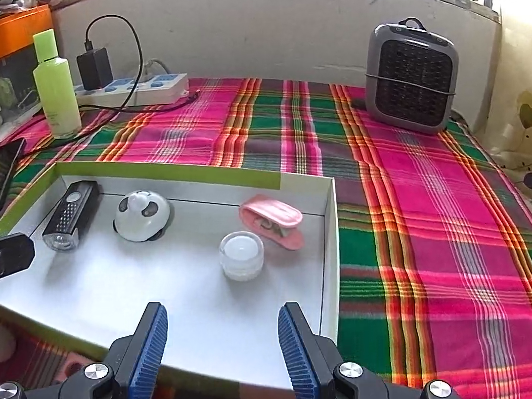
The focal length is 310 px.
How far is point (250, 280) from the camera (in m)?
0.19
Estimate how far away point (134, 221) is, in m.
0.22
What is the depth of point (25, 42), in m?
0.43
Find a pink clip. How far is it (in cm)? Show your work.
Location: (276, 221)
Endpoints: (243, 204), (301, 233)
Span in pixels = √((301 - 243)² + (233 - 204)²) = 65 px
Real span ≈ 4.4 cm
Distance = focal length · real span / span in pixels = 310 · 4.4 / 65 = 21.0 cm
